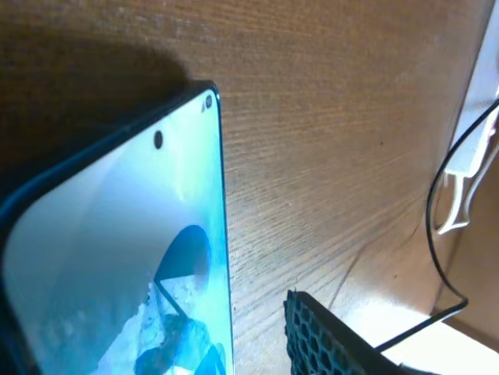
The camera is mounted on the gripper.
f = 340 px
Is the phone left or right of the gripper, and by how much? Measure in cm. 2.4 centimetres left or so.
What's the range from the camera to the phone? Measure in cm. It's roughly 6.5 centimetres from the lens.
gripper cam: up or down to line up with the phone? Up, in the camera frame.
